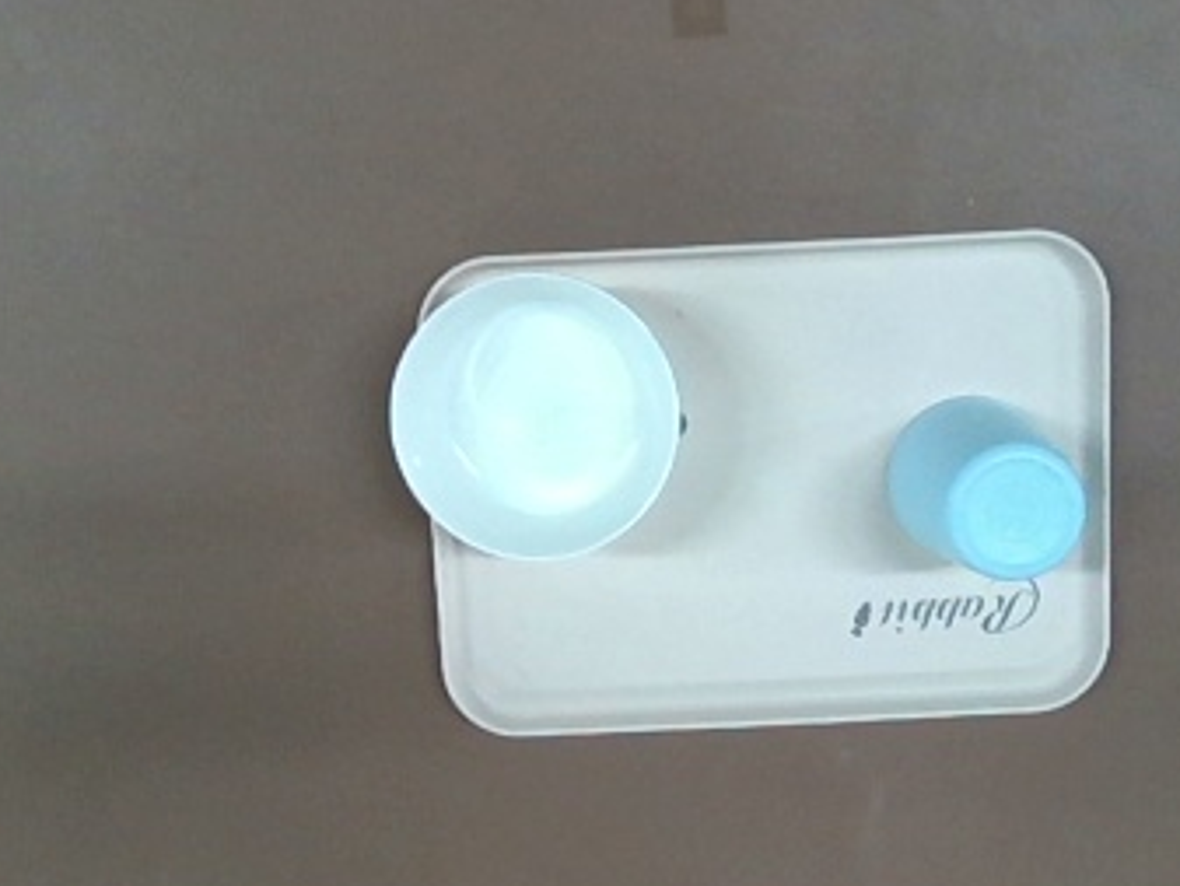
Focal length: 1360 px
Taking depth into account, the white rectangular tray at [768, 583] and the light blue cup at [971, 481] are 13 centimetres apart.
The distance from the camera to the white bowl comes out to 59 centimetres.
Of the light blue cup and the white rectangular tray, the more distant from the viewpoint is the white rectangular tray.
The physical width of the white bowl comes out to 12 centimetres.
